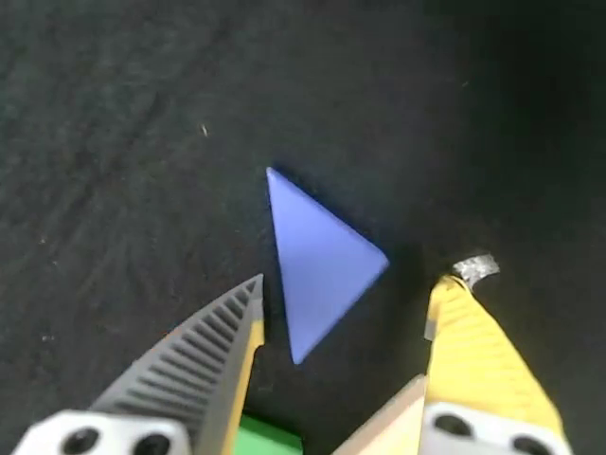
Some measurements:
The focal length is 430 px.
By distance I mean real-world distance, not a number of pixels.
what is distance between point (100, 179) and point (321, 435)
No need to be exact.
about 123 mm
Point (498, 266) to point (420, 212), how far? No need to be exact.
about 35 mm
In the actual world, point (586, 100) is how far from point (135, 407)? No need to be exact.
about 152 mm
